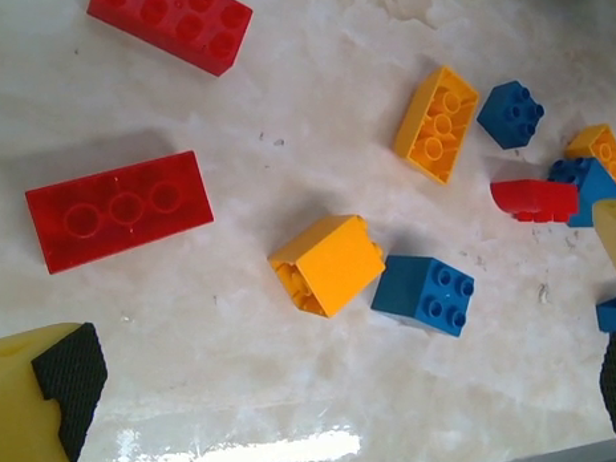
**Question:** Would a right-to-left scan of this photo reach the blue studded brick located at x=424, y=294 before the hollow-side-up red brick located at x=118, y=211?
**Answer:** Yes.

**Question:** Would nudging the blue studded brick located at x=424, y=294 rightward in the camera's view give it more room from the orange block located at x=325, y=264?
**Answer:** Yes.

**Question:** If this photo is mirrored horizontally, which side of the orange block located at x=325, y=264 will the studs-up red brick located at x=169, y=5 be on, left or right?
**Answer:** Right.

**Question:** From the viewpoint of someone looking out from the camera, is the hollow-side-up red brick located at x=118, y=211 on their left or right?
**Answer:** Left.

